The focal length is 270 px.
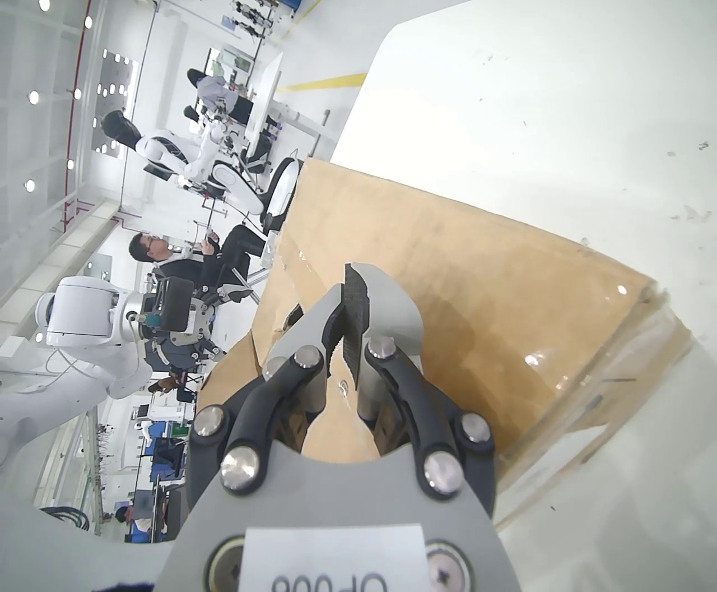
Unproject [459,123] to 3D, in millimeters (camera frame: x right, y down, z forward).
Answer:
(134, -198, 329)

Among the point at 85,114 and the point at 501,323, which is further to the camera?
the point at 85,114

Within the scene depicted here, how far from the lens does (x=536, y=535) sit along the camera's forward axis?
18.1 centimetres

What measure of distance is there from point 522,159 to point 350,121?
18.49 inches

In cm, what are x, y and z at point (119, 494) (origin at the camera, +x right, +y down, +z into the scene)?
(-406.7, 374.0, 425.7)

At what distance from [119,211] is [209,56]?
149.97 inches

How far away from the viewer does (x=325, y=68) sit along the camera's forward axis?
2812 mm

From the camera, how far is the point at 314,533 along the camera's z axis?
4.9cm

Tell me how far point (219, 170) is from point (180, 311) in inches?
76.13

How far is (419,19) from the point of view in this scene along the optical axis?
1.471ft

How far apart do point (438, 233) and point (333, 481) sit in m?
0.103

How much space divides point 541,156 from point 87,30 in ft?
25.999

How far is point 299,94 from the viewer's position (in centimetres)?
344.9

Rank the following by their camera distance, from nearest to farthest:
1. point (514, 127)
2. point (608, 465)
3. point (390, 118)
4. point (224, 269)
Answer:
1. point (608, 465)
2. point (514, 127)
3. point (390, 118)
4. point (224, 269)

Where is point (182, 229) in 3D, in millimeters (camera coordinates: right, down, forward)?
(-3976, -1235, 6257)

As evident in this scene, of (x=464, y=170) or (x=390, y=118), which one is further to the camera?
(x=390, y=118)

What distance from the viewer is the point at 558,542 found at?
16.8cm

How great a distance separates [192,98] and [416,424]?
7.678 metres

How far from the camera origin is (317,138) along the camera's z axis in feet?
8.575

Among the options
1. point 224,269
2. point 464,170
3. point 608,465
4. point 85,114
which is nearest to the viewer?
point 608,465

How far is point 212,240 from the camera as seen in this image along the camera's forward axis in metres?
2.062

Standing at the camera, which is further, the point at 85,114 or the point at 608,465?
the point at 85,114

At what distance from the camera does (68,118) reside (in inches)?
182.44
